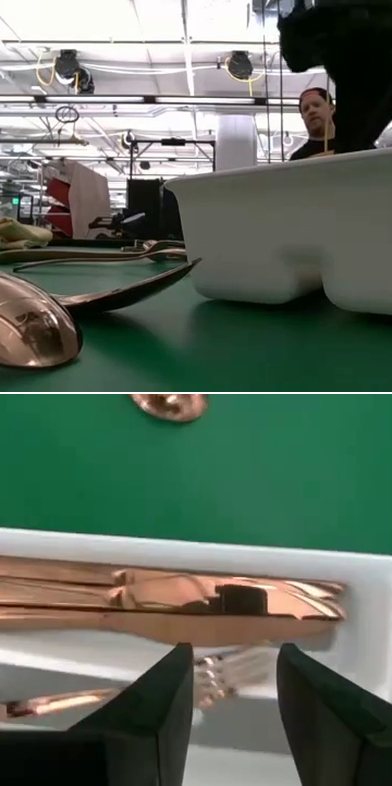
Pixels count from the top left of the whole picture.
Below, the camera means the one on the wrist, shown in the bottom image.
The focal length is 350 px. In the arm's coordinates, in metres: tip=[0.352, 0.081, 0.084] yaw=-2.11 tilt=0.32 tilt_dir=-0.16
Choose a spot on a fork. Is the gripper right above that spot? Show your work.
Fork: at (225, 666)
Going straight down, the gripper lands at: (237, 619)
Offset right in the image ~ -0.007 m
Offset up in the image ~ -0.024 m
Image right, in the arm's axes = (cos(yaw), sin(yaw)) = (cos(-2.11), sin(-2.11)) = (-0.513, -0.858)
Image up, in the arm's axes = (-sin(yaw), cos(yaw)) = (0.858, -0.513)
Move = offset right * image right + offset up * image up = -0.007 * (-0.513, -0.858) + (-0.024) * (0.858, -0.513) = (-0.017, 0.018) m
New position = tip + move = (0.352, 0.081) + (-0.017, 0.018) = (0.335, 0.099) m
Length of the move = sqrt((-0.017)**2 + 0.018**2) = 0.025 m
Lined up (within 0.02 m)? 0.025 >= 0.02, so no
